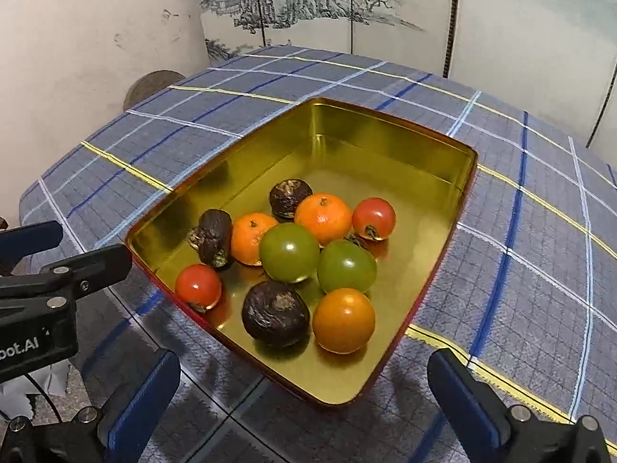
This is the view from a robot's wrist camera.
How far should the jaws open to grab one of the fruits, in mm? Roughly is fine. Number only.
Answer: 35
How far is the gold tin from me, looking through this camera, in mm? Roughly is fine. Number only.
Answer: 260
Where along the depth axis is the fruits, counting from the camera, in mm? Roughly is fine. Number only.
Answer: 165
